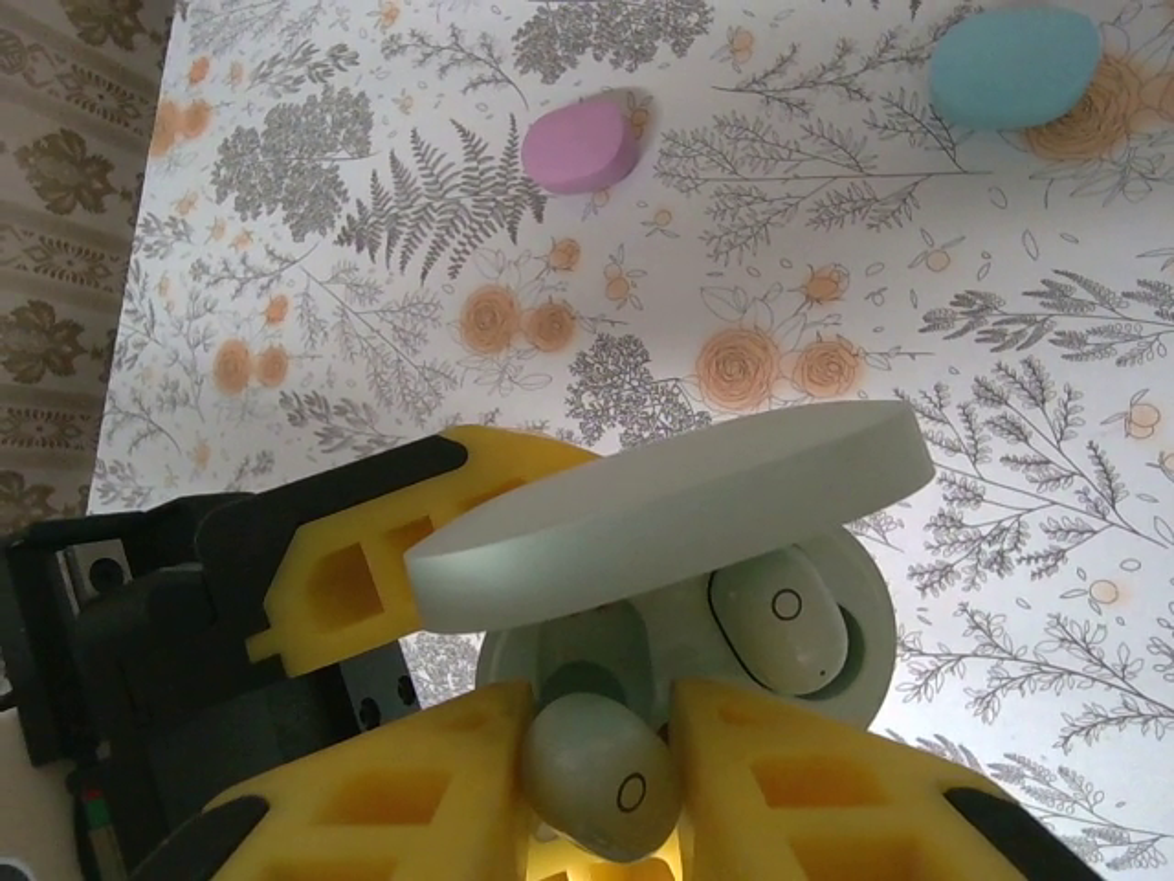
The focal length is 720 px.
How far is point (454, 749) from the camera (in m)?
0.072
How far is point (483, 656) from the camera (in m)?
0.099
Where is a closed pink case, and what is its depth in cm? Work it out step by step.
Location: (580, 144)
Edge pixels: (525, 167), (631, 131)
Size in pixels = √((631 - 525)² + (167 - 131)²) = 112 px
Real size ≈ 5.9 cm
Distance = focal length × real size / size in pixels = 720 × 5.9 / 112 = 37.9 cm
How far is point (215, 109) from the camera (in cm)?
53.4
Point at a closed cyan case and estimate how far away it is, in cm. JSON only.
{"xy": [1011, 63], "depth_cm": 28.0}
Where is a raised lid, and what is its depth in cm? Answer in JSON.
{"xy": [677, 503], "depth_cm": 6.2}
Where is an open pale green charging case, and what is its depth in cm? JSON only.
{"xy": [863, 624], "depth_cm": 9.8}
